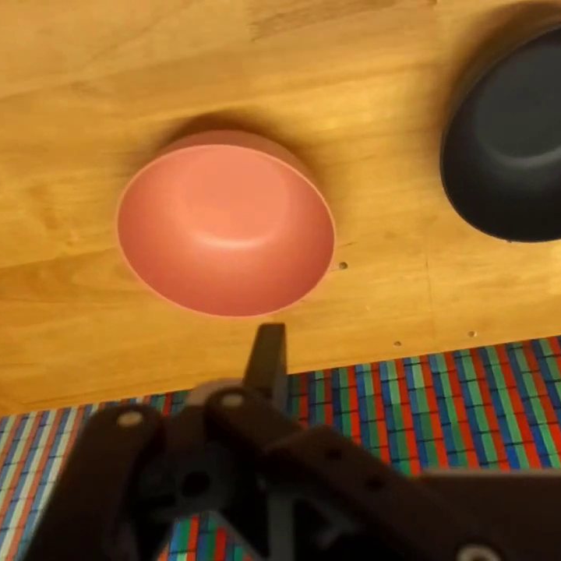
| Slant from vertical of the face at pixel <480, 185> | 27° |
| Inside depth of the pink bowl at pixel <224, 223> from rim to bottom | 6 cm |
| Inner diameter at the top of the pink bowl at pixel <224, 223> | 16 cm |
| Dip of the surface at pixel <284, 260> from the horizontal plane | 62° |
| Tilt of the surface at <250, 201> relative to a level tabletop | 1° |
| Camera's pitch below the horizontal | 47° |
